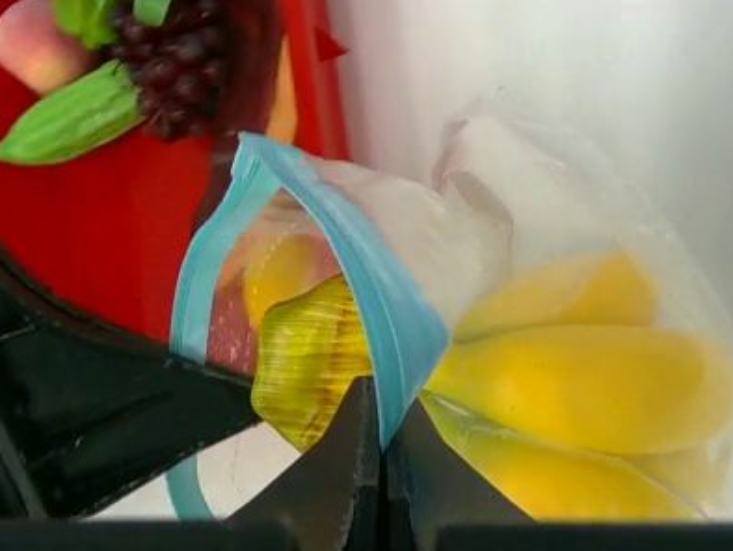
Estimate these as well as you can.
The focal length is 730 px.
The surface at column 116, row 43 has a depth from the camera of 20.6 in.
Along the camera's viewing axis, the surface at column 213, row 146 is 20.3 in out.
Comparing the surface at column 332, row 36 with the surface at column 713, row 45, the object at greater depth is the surface at column 332, row 36.
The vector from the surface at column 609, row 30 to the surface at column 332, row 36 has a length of 6.8 in.
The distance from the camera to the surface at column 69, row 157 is 22.1 in.
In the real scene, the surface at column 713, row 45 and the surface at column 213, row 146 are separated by 12.7 in, point to point.
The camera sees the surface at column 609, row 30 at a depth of 16.6 in.
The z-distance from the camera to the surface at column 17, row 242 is 21.6 in.
